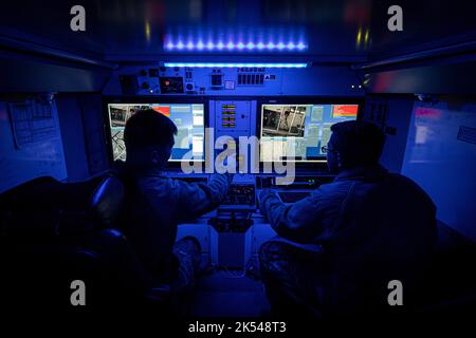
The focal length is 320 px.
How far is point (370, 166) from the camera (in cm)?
114.0
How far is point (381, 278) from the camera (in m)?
1.064
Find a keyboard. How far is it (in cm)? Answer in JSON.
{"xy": [293, 195], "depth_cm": 159.1}
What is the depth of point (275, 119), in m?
1.719
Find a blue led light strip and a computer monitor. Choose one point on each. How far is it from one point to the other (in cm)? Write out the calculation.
Blue led light strip: pixel (233, 64), depth ~ 159.8 cm
Computer monitor: pixel (299, 130), depth ~ 173.0 cm
Difference in the image plane ~ 48.0 cm
Depth difference = 173.0 - 159.8 = 13.2 cm
Distance = sqrt(difference in the image plane**2 + depth difference**2) = sqrt(48.0**2 + 13.2**2) = 49.8 cm
